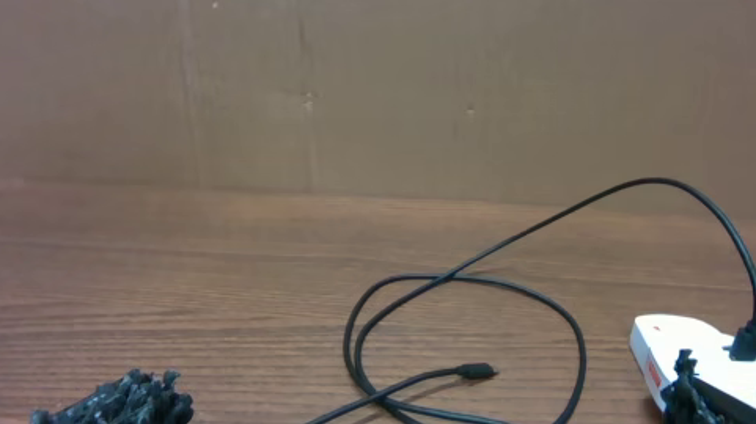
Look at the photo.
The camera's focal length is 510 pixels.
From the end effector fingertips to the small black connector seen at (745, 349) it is 0.27m.
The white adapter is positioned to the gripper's right.
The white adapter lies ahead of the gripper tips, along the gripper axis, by 0.22m.
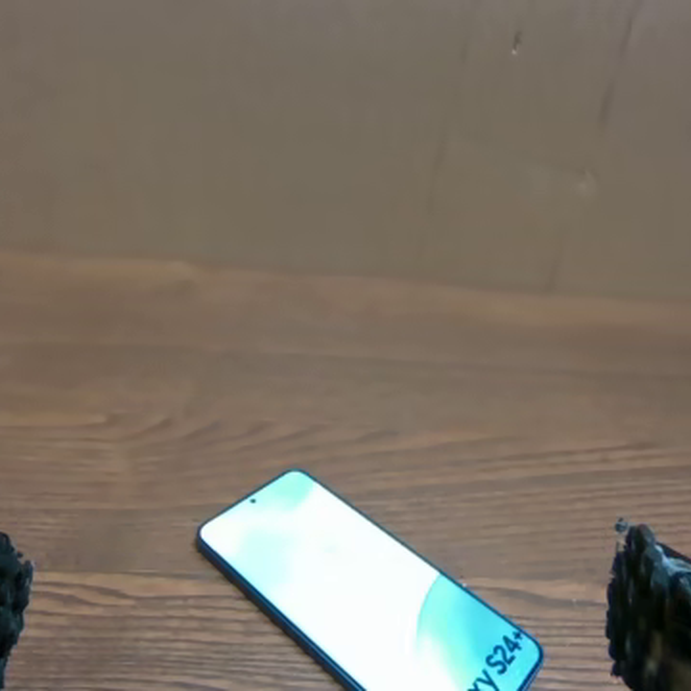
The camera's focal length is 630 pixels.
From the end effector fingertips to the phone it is 0.20m.
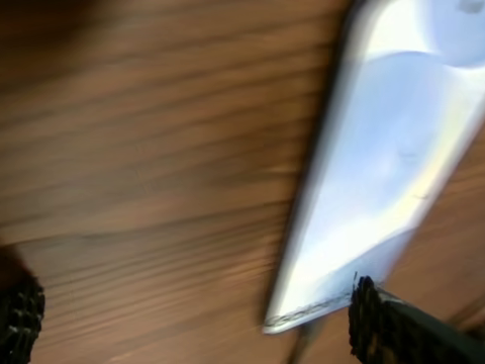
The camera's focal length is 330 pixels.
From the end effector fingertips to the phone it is 0.10m.
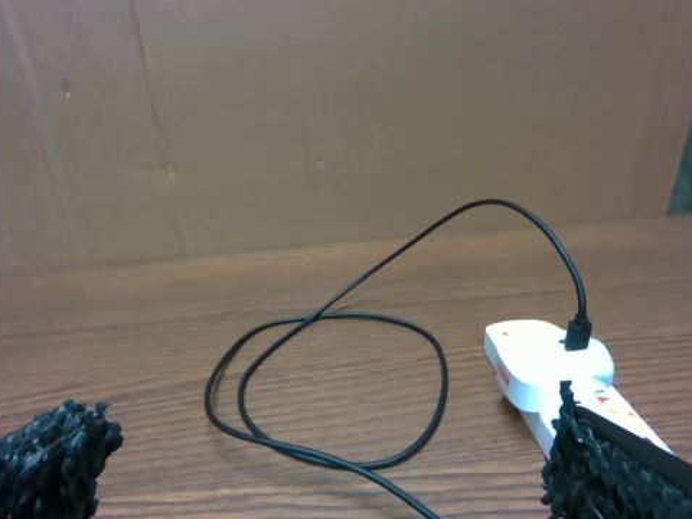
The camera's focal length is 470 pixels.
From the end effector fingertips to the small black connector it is 0.26m.
